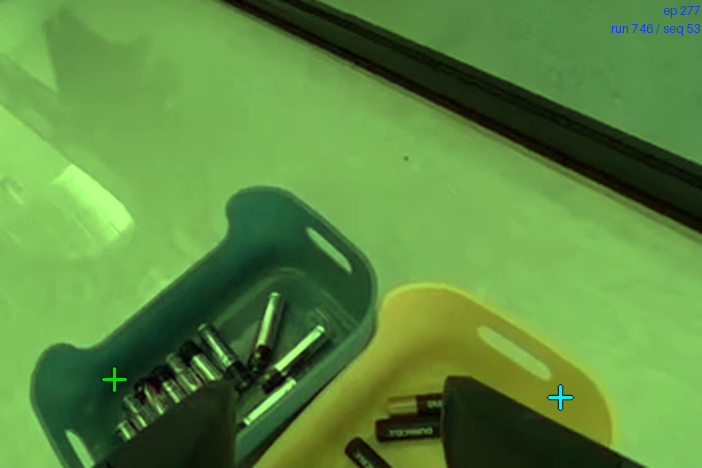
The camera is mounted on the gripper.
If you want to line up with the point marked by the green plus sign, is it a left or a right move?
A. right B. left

B

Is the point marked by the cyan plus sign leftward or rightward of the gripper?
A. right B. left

A

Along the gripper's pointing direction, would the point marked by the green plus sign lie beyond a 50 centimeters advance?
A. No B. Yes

A

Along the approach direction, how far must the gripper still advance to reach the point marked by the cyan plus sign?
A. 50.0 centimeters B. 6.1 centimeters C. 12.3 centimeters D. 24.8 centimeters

C

